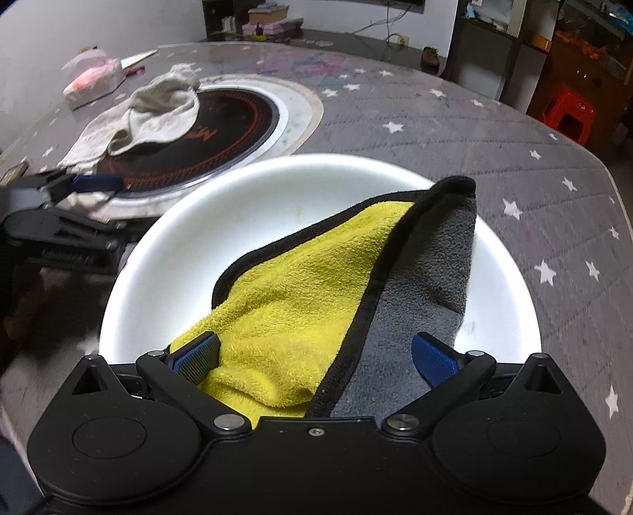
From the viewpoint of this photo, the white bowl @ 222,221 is 17.9 cm away.
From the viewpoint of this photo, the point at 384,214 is 13.3 cm away.
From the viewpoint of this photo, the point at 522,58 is 122.4 cm away.
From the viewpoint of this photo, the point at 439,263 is 12.8 cm away.
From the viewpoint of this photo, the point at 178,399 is 6.2 cm away.
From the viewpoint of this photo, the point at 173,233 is 16.1 cm away.
